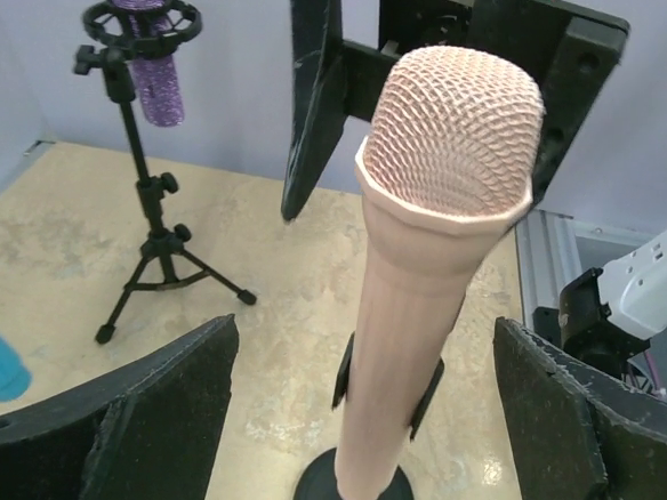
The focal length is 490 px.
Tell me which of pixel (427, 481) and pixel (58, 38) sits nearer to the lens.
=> Pixel (427, 481).
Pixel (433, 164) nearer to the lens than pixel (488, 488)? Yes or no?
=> Yes.
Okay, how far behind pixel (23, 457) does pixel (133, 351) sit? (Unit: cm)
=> 48.1 centimeters.
